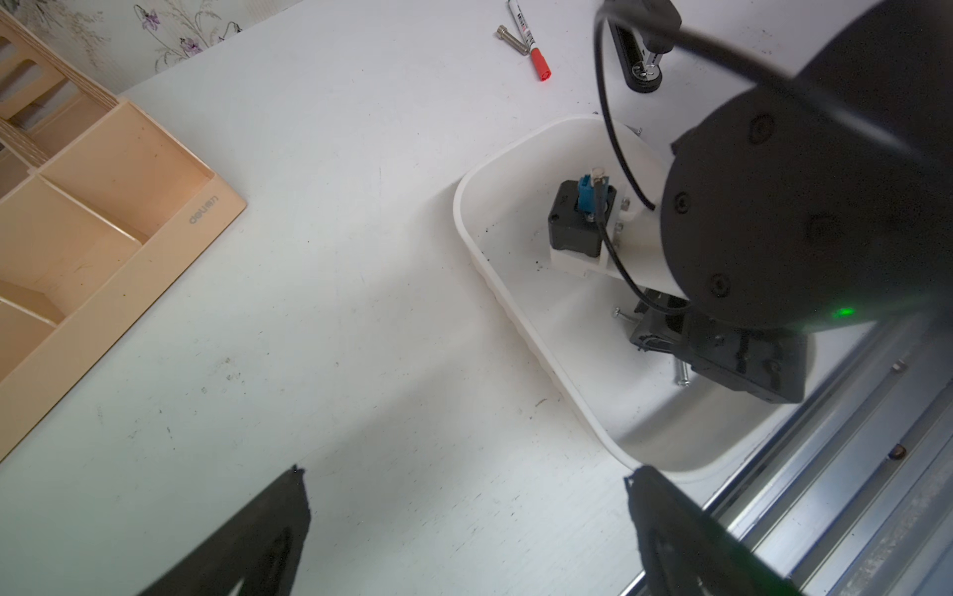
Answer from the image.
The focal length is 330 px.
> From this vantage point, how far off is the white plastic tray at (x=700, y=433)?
roughly 0.231 meters
